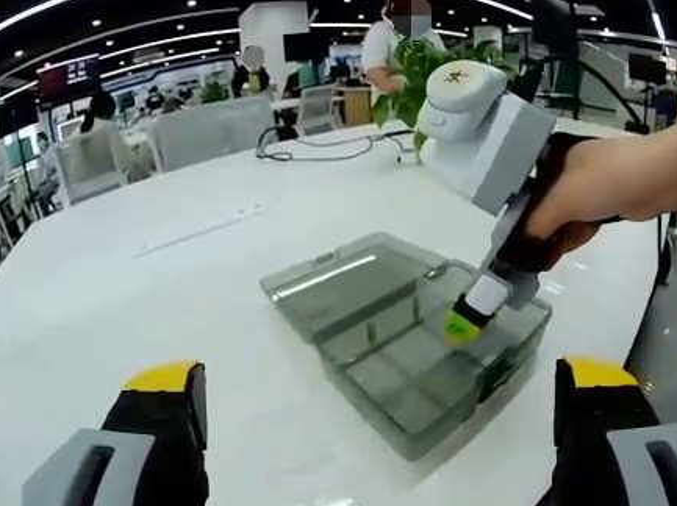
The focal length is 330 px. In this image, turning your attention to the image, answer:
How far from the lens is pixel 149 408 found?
0.075 metres

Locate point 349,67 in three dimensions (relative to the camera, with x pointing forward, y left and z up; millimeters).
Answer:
(5316, -129, 3345)

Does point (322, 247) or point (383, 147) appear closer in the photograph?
point (322, 247)

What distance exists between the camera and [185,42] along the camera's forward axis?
4.941m

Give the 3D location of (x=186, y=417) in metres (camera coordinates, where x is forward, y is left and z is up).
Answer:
(0.079, 0.044, -0.047)

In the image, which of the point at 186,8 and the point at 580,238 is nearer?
the point at 580,238

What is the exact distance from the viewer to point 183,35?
479.6 centimetres

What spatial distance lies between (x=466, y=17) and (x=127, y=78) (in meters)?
6.463

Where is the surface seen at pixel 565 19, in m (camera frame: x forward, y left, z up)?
(1.313, -1.402, 1.463)

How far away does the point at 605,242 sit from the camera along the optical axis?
14.42 inches

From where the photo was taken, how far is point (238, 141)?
45.92 inches

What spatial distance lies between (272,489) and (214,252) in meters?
0.364

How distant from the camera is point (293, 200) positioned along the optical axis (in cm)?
62.3

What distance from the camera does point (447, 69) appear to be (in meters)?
0.150

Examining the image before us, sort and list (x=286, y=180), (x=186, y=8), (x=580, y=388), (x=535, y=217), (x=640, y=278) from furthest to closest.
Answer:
(x=186, y=8) > (x=286, y=180) > (x=640, y=278) > (x=535, y=217) > (x=580, y=388)

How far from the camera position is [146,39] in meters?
4.537

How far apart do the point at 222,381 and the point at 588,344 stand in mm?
335

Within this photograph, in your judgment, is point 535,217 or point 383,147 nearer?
point 535,217

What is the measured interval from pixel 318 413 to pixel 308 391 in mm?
23

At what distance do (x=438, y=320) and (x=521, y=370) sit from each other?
0.095 m

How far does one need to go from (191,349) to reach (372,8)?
6.399 meters

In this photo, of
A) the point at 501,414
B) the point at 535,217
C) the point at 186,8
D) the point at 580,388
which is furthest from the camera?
the point at 186,8

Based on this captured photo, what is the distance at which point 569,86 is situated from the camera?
1.514 m
